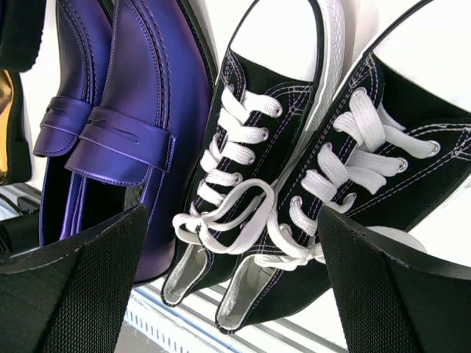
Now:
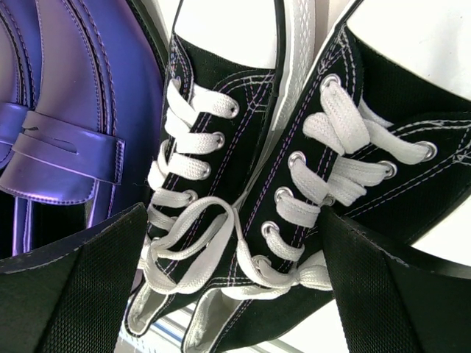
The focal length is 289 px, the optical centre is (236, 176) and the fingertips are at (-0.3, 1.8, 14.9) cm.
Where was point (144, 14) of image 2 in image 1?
[200, 34]
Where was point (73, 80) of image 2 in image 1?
[138, 83]
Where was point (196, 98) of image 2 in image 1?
[247, 101]
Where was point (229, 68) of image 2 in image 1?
[277, 79]
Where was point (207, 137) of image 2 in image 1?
[257, 130]
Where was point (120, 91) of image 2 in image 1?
[176, 95]
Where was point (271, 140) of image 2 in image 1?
[303, 139]
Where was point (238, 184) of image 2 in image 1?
[273, 172]
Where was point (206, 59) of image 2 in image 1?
[258, 72]
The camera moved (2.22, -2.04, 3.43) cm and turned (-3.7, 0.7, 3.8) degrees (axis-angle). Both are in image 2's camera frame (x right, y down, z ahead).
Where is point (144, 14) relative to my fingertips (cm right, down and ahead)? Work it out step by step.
Same point in image 1: (200, 34)
Lens distortion: small
Corrected for the turn = (200, 34) rotated by (3.7, -0.7, -3.8) degrees = (185, 13)
Disparity in x = 185 - 144 = 41 px
Pixels from centre = 185 - 236 = -51 px
Depth = (focal length · move right - pixels from centre · move ahead) / disparity = (289 · 2.22 - (-51) · 3.43) / 41 = (641.58 - (-174.93)) / 41 = 816.51 / 41 = 19.9 cm
Right of the camera ≈ -6.4 cm
Down from the camera ≈ -11.3 cm
Offset = (right, down, depth) - fingertips = (-6.4, -11.3, 19.9) - (-0.3, 1.8, 14.9) = (-6.1, -13.1, 5.0) cm
Is that point where the fingertips would close? no
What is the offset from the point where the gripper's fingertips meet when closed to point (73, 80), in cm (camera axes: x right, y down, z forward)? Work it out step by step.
Same point in image 1: (138, 83)
Lens distortion: small
Corrected for the turn = (138, 83) rotated by (3.7, -0.7, -3.8) degrees = (125, 69)
Disparity in x = 125 - 73 = 52 px
Pixels from centre = 125 - 236 = -111 px
Depth = (focal length · move right - pixels from centre · move ahead) / disparity = (289 · 2.22 - (-111) · 3.43) / 52 = (641.58 - (-380.73)) / 52 = 1022.31 / 52 = 19.7 cm
Right of the camera ≈ -11.3 cm
Down from the camera ≈ -6.6 cm
Offset = (right, down, depth) - fingertips = (-11.3, -6.6, 19.7) - (-0.3, 1.8, 14.9) = (-11.0, -8.4, 4.8) cm
Is that point where the fingertips would close? no
